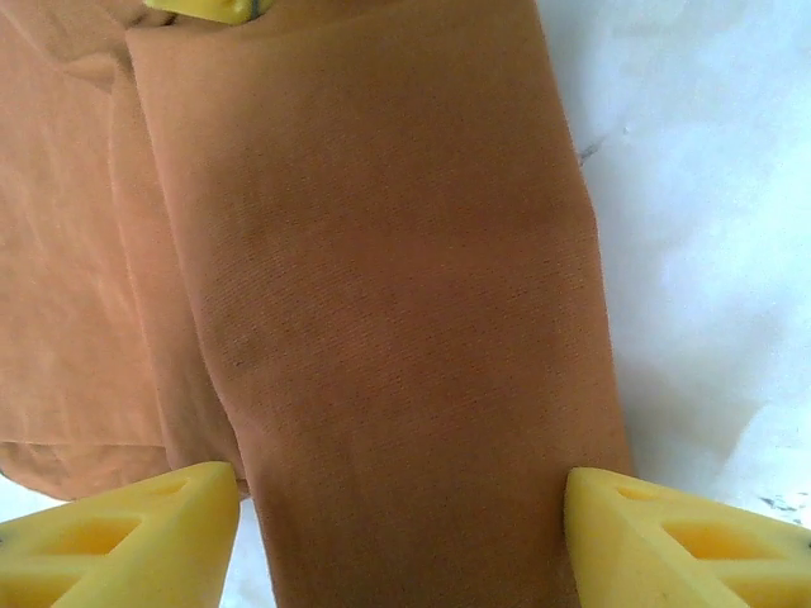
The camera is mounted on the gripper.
need to line up on the brown cloth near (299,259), how much each way
[m] Digits only. Count right and up as positive. -0.020, +0.038
What is the projected distance from the fingertips to the brown cloth along the approach direction (m)? Digits only. 0.022
